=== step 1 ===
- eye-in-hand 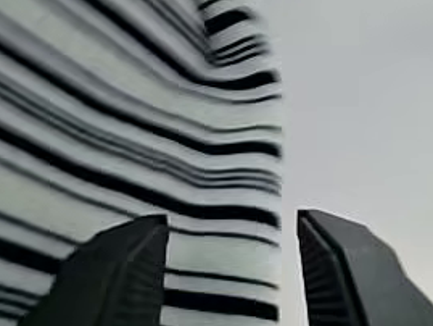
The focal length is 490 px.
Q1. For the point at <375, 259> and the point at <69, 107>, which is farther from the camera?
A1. point at <69, 107>

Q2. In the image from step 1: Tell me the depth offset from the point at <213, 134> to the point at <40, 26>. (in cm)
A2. -2.5

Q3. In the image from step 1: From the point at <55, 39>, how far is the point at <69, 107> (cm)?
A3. 1.6

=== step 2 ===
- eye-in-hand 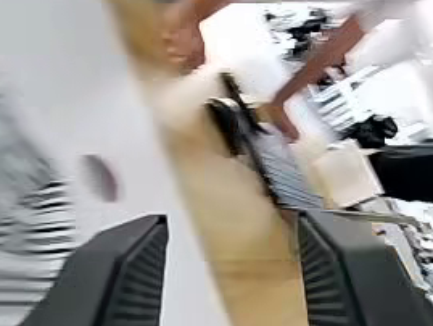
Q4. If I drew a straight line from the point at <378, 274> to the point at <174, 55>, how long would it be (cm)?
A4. 76.2

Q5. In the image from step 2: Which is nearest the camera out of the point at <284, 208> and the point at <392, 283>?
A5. point at <392, 283>

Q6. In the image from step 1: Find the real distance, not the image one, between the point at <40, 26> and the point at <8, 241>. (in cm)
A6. 4.7

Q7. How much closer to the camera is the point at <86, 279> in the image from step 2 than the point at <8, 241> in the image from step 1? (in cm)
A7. 2.2

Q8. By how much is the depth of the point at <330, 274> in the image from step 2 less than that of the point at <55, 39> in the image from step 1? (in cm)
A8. 3.6

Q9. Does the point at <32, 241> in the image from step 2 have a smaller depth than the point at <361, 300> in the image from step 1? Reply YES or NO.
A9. NO

